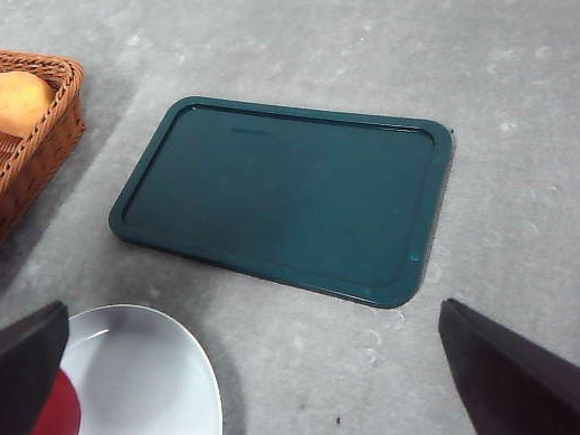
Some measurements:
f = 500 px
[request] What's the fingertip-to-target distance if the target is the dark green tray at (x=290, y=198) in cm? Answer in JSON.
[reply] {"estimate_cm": 29.3}
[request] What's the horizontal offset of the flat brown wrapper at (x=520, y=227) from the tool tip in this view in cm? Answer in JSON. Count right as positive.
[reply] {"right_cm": null}
